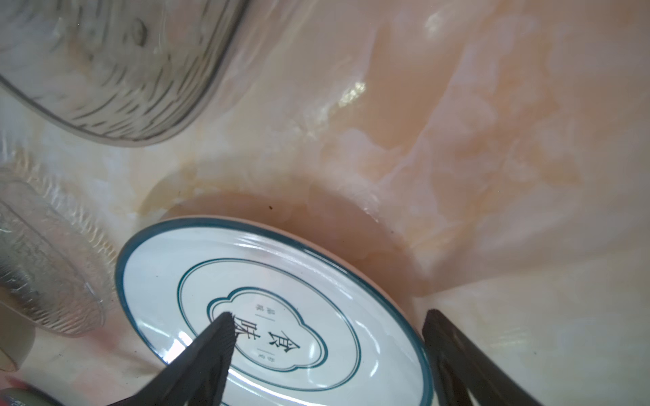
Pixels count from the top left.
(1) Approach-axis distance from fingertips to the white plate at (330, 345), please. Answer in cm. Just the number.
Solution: 1.6
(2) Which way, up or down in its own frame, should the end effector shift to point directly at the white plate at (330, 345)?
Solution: down
